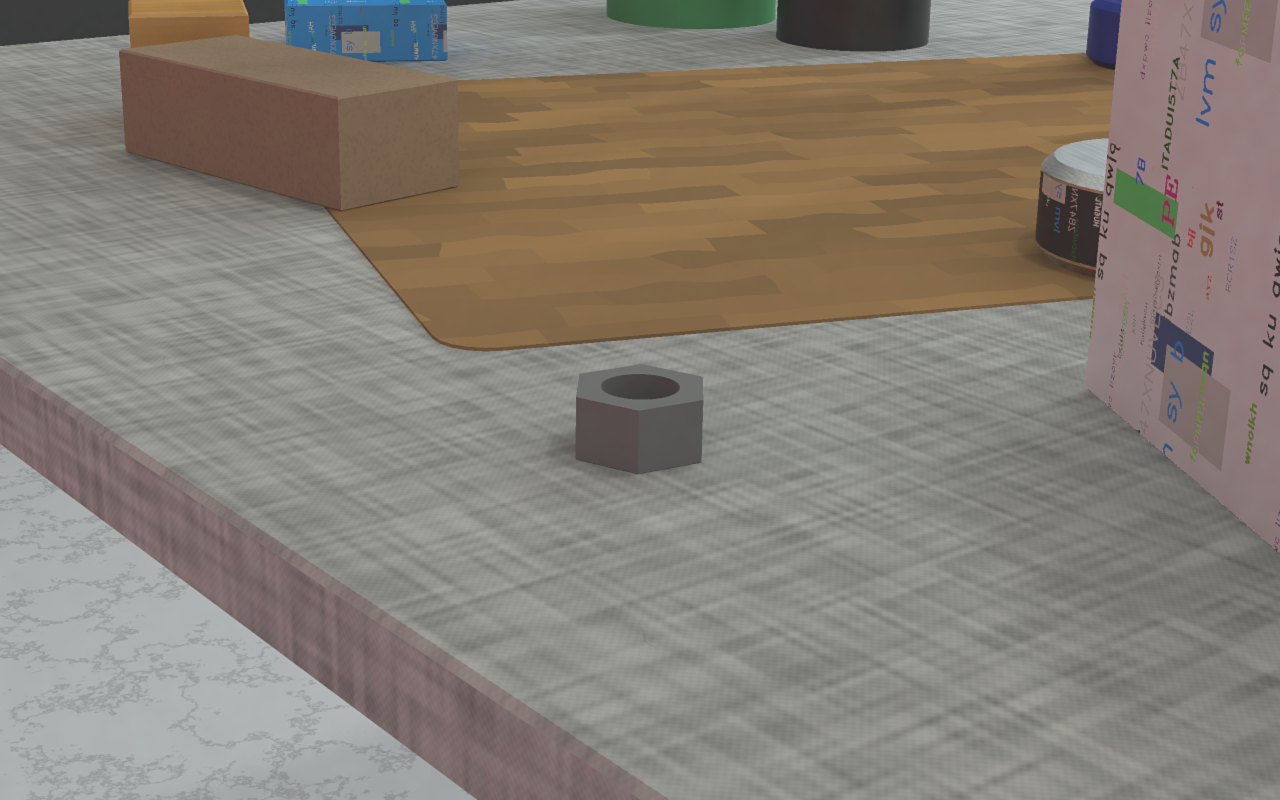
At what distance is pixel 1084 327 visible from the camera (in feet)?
2.06

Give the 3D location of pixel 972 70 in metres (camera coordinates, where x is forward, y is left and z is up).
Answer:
(1.063, -0.176, 0.175)

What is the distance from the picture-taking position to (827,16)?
1119 mm

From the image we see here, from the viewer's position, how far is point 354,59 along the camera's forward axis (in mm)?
809

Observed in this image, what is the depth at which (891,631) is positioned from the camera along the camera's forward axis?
419 mm

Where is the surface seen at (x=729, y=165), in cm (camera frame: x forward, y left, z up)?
(83.4, -3.7, 9.7)

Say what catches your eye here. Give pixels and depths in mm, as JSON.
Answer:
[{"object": "box", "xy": [370, 28], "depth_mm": 1054}]

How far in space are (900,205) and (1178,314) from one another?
27.2 centimetres

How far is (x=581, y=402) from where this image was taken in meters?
0.50

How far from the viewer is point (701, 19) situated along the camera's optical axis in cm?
118.6

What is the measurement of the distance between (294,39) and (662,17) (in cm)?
24.2

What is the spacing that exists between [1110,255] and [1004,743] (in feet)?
0.69

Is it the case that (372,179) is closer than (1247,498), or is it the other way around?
(1247,498)

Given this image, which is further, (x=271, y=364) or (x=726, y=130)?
(x=726, y=130)

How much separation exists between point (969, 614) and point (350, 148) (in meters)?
0.39

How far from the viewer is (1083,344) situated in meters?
0.61

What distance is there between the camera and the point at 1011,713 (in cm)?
38.6

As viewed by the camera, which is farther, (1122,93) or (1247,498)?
(1122,93)
